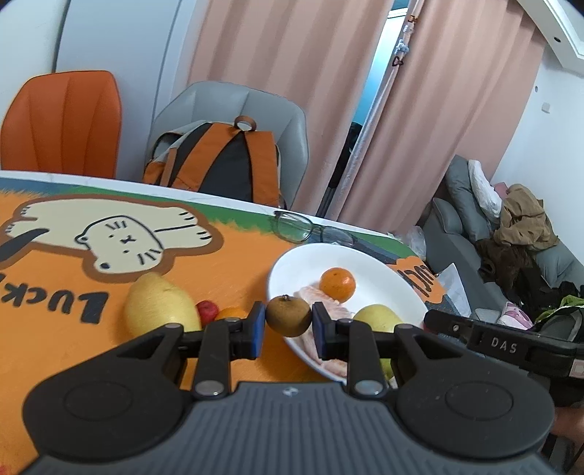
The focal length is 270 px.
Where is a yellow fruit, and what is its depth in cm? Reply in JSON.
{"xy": [161, 305], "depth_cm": 18.2}
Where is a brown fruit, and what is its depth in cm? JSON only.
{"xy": [288, 315], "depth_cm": 13.5}
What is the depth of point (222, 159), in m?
0.638
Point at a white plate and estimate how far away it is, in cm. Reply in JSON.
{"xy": [365, 261], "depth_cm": 35.7}
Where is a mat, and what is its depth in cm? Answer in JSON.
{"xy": [226, 263], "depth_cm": 32.6}
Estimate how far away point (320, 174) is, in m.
1.610
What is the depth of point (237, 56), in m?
1.119
